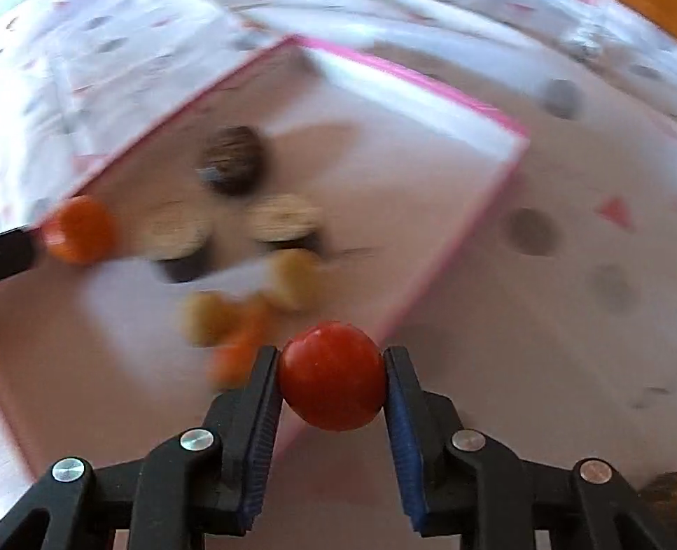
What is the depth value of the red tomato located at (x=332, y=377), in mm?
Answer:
104 mm
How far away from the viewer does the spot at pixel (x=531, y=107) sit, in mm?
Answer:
256 mm
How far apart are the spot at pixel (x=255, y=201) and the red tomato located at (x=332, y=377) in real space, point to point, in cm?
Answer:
15.2 cm
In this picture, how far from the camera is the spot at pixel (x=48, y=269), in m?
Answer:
0.221 m
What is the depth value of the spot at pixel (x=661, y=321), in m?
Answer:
0.186 m
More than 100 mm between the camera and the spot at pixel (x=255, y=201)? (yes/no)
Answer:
Yes
